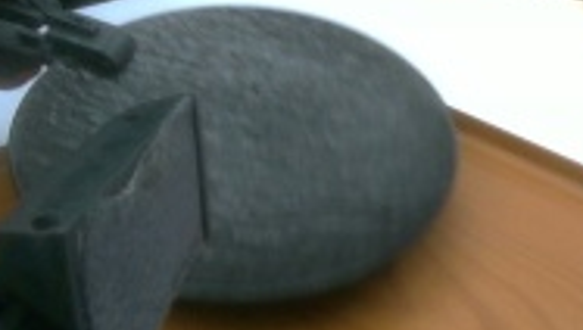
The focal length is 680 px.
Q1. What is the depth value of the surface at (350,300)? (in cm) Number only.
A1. 31.3

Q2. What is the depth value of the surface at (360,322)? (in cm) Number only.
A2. 30.1

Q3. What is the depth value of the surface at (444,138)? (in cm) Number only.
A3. 34.4

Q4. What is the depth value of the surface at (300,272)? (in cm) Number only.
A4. 29.1

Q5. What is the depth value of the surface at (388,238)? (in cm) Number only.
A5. 30.3

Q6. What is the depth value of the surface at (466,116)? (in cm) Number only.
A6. 41.7

